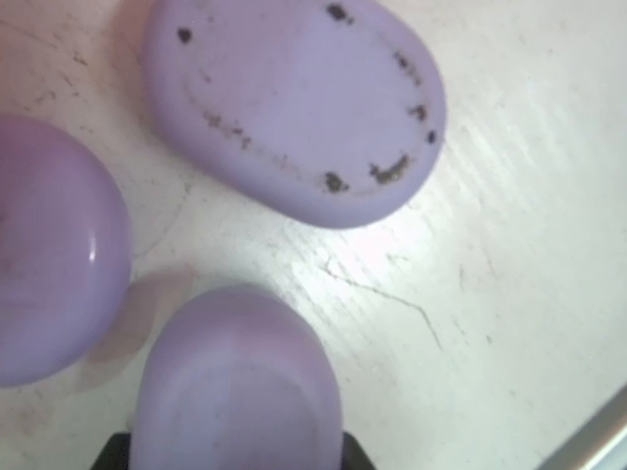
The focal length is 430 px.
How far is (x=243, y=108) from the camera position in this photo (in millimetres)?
74

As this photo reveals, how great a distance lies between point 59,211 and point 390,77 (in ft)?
0.209

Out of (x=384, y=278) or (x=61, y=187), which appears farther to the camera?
(x=384, y=278)

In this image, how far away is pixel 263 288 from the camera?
0.101m

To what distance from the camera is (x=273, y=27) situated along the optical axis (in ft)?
0.248

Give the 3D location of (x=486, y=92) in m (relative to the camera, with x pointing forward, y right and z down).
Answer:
(0.112, 0.040, -0.032)

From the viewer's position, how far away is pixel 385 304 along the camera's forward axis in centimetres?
11.1

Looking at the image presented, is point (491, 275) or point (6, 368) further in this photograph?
point (491, 275)

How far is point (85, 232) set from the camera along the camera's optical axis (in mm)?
71

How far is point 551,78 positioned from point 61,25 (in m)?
0.115

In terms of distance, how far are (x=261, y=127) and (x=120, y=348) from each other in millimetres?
58

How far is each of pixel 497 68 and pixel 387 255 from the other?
49 mm

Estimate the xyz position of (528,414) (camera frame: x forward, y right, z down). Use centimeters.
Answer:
(12.7, 5.4, 4.3)

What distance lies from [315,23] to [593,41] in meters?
0.079

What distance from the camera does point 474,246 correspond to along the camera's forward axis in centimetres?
11.6

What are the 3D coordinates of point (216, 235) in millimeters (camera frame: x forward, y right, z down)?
(96, -23, 0)

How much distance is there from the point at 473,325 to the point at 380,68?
69 millimetres

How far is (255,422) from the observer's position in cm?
7.6

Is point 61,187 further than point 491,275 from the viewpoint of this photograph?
No

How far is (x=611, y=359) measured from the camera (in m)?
0.132

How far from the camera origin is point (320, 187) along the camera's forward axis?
0.250ft
